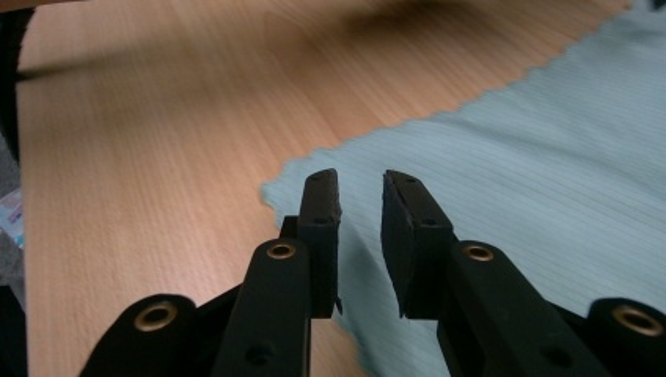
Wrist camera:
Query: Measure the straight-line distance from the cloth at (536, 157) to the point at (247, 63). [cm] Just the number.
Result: 14.5
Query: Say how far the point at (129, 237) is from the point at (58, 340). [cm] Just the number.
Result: 3.8
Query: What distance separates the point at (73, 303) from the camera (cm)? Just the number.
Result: 11.8
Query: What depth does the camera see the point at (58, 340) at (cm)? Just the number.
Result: 11.2
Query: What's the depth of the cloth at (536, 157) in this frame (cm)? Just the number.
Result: 14.0
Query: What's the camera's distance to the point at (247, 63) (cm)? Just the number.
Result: 18.0
